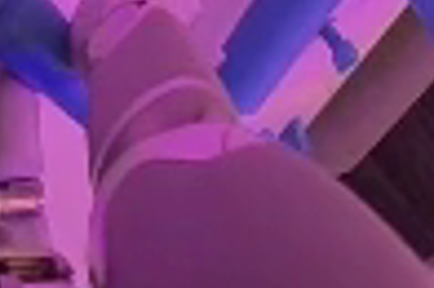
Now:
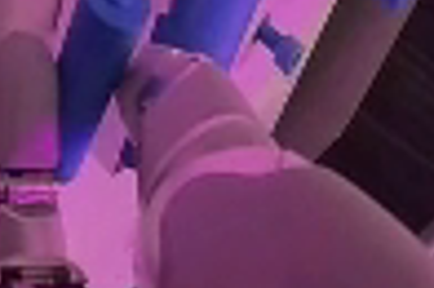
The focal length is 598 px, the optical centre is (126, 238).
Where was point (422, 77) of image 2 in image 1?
[433, 146]
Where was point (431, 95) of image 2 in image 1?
out of view
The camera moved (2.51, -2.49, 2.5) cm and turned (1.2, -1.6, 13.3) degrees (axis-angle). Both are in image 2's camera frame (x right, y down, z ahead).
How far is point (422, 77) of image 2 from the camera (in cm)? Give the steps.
In image 1: (433, 146)
Lens distortion: too large to triangulate
Depth ≈ 183.7 cm
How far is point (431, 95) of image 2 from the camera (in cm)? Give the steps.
In image 1: out of view, so can't triangulate
Depth ≈ 180.7 cm
